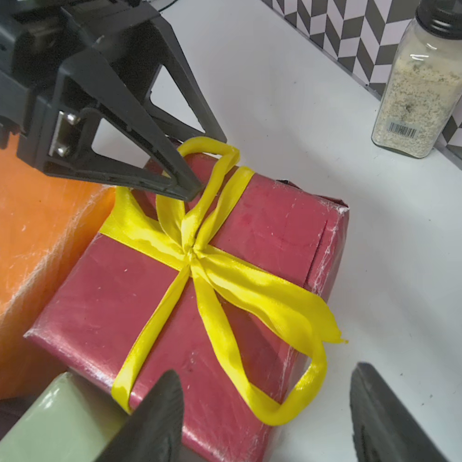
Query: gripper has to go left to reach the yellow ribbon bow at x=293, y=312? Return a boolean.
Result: False
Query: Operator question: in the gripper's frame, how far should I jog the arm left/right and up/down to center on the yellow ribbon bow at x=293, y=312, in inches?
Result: 1.0 in to the right, 0.9 in down.
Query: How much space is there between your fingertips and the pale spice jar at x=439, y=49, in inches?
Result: 9.5 in.
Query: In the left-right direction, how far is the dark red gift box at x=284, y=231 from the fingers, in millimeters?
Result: 25 mm to the right.
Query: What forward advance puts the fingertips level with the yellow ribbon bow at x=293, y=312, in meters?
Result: 0.049 m.
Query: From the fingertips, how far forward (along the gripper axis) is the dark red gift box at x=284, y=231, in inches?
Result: 3.4 in.
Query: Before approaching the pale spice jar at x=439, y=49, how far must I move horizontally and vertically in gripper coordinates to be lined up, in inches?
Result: 5.5 in to the right, 3.1 in up.
